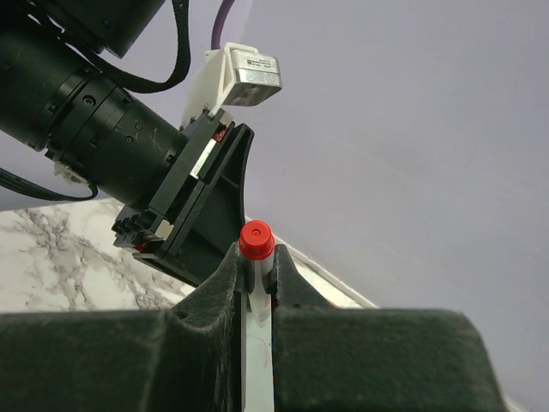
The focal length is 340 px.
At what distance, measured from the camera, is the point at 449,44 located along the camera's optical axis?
535 mm

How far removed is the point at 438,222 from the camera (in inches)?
22.72

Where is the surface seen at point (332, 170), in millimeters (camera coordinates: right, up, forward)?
(108, 75, 662)

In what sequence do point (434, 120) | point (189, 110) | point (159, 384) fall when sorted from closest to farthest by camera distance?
1. point (159, 384)
2. point (189, 110)
3. point (434, 120)

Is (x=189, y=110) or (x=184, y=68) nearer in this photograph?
(x=184, y=68)

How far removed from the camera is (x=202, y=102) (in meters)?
0.224

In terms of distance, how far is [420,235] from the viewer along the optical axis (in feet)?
1.952

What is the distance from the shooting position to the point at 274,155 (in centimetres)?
72.1

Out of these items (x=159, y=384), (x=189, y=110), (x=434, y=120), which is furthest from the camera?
(x=434, y=120)

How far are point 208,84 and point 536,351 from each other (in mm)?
632

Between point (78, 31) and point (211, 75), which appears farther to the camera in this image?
point (211, 75)

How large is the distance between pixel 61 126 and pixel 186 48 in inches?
3.04

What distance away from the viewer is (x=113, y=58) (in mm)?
521

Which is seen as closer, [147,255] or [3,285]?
[147,255]

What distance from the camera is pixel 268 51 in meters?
0.696

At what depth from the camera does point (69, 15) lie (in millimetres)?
159

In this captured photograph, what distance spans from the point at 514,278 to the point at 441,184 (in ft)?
0.610

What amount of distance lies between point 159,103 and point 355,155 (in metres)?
0.385

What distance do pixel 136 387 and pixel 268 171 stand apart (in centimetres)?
71.0

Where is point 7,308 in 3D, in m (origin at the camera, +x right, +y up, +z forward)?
(-0.277, -0.103, 0.341)

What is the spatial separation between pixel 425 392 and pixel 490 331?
658mm

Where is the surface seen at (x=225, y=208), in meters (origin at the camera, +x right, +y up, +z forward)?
(-0.034, 0.000, 0.217)

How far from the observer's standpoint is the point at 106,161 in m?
0.179
